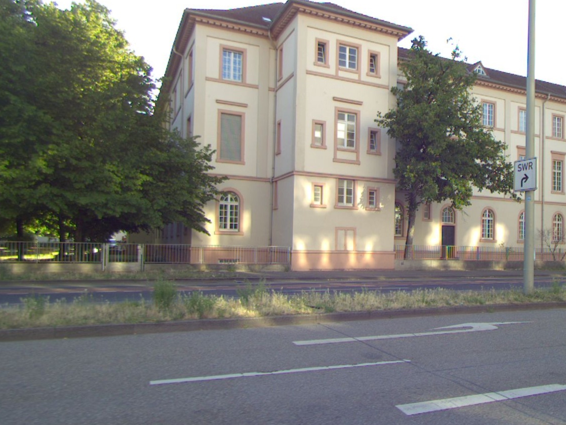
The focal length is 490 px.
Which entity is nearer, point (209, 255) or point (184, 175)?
point (184, 175)

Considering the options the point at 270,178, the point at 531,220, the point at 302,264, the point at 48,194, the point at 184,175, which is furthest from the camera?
the point at 531,220

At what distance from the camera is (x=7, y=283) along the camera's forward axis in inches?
674

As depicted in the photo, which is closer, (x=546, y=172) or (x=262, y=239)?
(x=262, y=239)

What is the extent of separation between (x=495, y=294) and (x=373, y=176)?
636 inches

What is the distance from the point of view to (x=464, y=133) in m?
27.3

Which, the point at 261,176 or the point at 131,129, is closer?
the point at 131,129

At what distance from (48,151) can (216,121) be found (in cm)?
940

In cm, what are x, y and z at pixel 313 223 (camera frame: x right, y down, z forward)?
(157, 53, 2516)

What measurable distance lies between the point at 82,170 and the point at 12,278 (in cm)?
469

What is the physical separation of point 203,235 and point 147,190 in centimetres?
495

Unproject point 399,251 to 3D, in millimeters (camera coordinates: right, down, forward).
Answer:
(7460, 2378, 30853)

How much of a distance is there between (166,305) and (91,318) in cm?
117

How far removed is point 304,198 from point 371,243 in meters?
4.40

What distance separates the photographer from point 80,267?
73.9ft

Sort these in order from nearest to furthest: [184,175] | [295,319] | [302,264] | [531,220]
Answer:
[295,319] < [184,175] < [302,264] < [531,220]

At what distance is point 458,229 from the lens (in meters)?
32.9

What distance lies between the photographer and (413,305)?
9346mm

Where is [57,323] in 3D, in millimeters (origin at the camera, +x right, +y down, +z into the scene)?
(-3111, 1507, 7485)

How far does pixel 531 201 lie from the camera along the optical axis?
116 feet

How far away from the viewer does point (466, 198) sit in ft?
94.2

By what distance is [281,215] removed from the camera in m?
26.1

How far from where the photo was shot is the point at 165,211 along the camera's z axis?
23.8 meters
